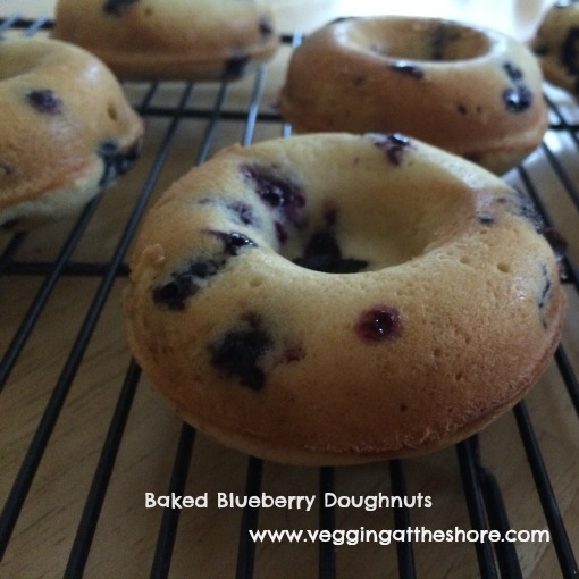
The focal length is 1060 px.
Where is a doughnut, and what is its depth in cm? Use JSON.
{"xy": [342, 296], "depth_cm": 18.7}
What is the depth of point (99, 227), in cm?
26.0
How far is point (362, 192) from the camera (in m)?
0.224
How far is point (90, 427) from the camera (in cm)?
20.6
